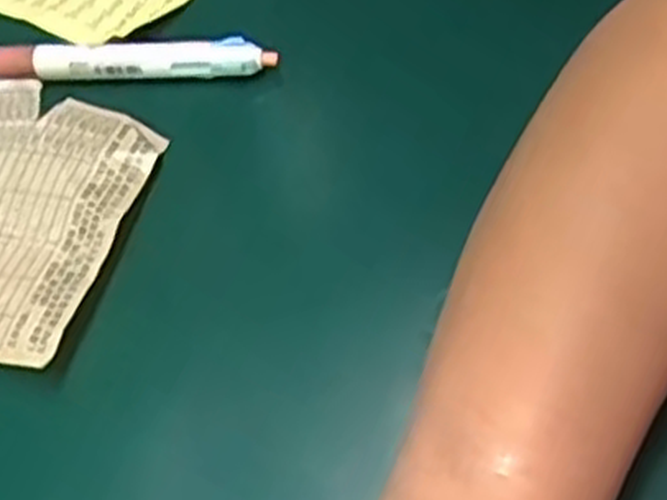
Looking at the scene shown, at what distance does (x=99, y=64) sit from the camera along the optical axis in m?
0.396

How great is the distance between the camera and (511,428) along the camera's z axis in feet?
0.776

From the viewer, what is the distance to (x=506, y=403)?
243mm

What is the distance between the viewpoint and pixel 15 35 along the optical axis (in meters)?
0.432

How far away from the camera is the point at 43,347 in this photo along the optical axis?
0.315 m

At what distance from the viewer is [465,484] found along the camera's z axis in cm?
23.4

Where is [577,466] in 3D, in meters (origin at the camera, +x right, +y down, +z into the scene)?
(0.062, 0.055, 0.240)

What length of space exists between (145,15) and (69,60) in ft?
0.140

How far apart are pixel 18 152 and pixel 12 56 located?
0.052 meters

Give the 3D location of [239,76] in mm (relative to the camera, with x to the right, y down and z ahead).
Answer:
(-36, -68, 391)

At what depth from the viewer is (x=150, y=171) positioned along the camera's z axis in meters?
0.363

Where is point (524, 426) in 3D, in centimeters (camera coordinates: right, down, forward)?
(4.8, 4.4, 23.7)

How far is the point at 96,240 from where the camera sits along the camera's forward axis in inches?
13.47

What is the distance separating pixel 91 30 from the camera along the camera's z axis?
1.383 ft
